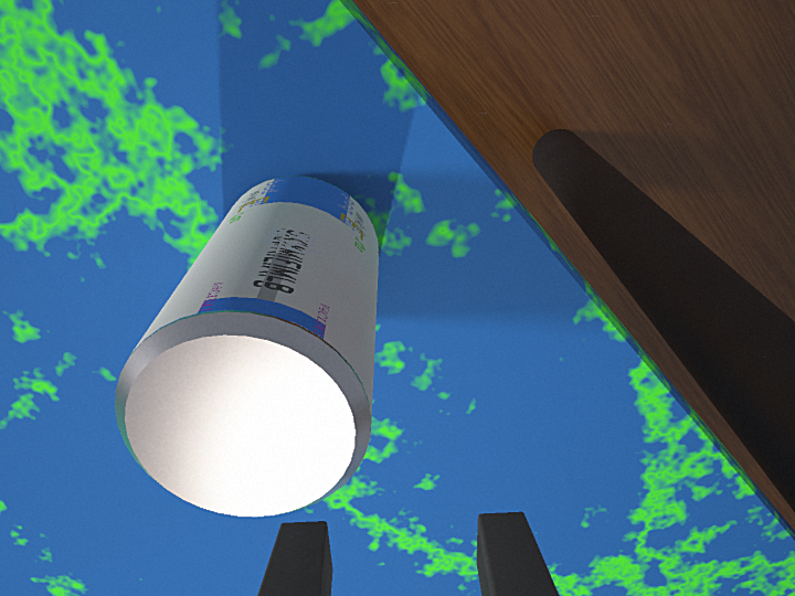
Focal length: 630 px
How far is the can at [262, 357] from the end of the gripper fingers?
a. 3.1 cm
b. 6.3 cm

b

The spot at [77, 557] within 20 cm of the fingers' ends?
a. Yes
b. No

b

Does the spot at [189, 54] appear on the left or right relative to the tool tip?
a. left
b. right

a

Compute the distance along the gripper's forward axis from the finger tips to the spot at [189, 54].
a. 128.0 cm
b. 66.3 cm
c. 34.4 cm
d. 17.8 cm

d

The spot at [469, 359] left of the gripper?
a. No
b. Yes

a

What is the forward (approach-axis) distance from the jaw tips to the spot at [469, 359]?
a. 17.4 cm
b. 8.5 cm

a

